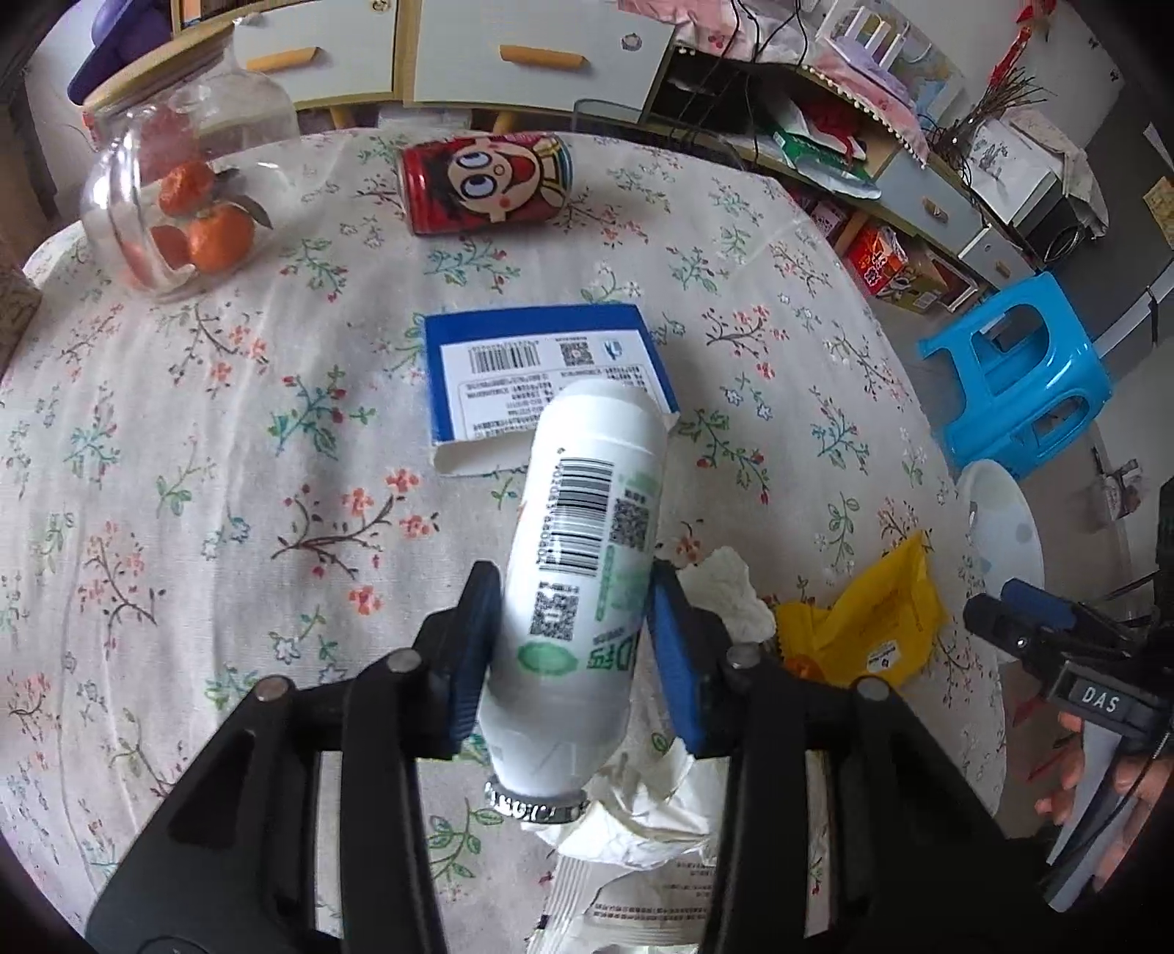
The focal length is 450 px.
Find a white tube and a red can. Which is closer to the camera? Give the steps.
White tube: at (556, 693), depth ≈ 8.9 cm
Red can: at (486, 180), depth ≈ 18.0 cm
Compare the depths: 8.9 < 18.0
Answer: white tube
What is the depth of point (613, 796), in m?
0.100
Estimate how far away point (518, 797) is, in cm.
8.2
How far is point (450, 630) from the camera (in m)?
0.087
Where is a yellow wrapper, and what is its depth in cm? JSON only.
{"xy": [882, 627], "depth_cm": 16.4}
